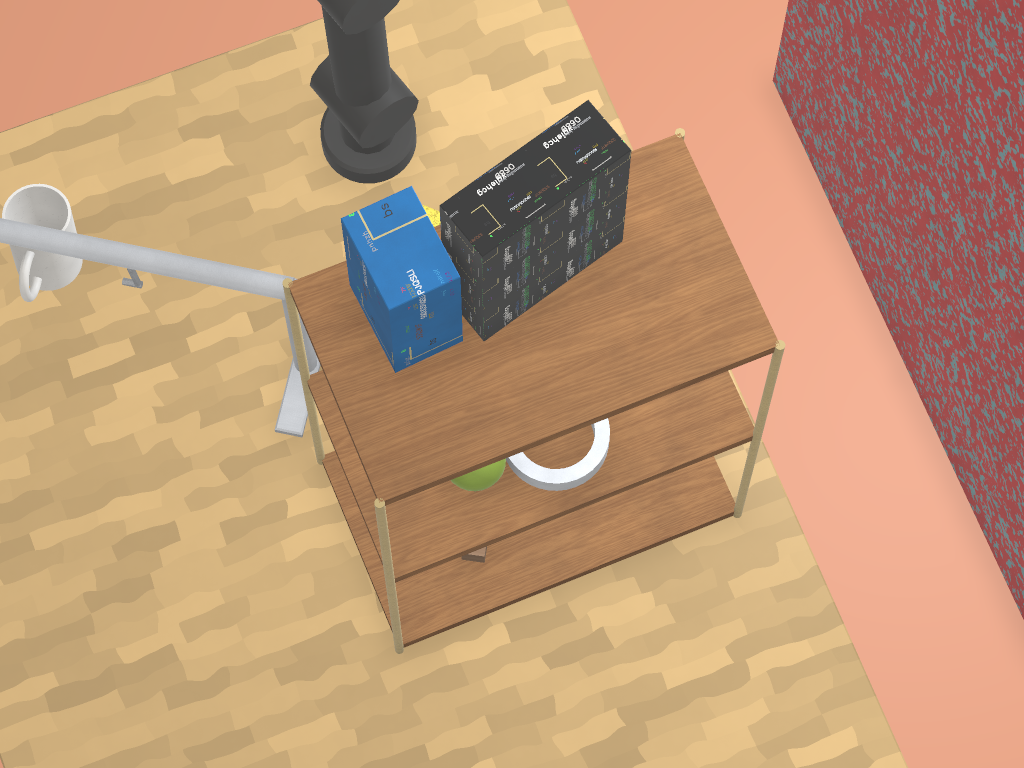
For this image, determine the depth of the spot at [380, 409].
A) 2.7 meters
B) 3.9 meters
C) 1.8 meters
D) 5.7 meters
A
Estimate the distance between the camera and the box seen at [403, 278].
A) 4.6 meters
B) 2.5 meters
B
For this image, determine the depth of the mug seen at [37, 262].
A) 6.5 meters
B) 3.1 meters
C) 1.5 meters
B
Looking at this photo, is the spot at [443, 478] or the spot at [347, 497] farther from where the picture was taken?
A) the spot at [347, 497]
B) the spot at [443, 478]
A
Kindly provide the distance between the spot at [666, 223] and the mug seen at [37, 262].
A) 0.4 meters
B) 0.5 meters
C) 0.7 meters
C
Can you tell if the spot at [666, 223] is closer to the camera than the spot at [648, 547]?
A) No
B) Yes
B
